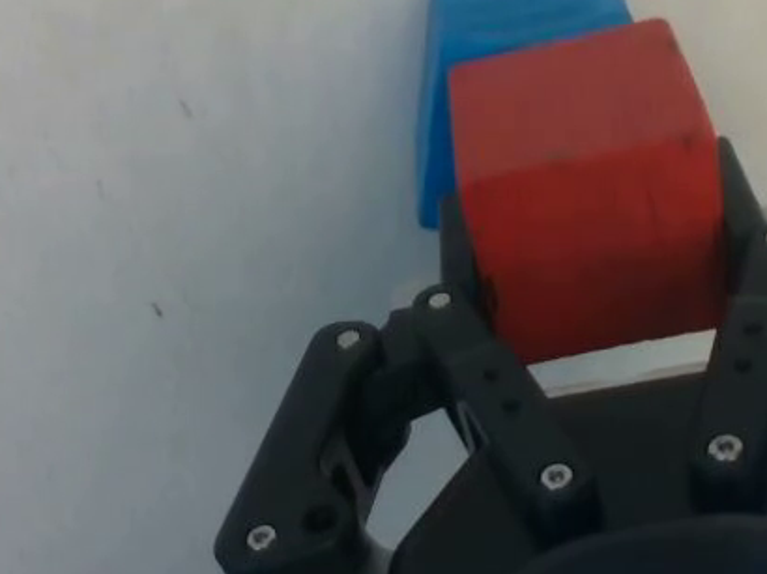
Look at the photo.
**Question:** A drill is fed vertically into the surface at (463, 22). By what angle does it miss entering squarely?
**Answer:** 86°

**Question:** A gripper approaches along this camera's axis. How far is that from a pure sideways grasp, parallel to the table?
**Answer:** 58°

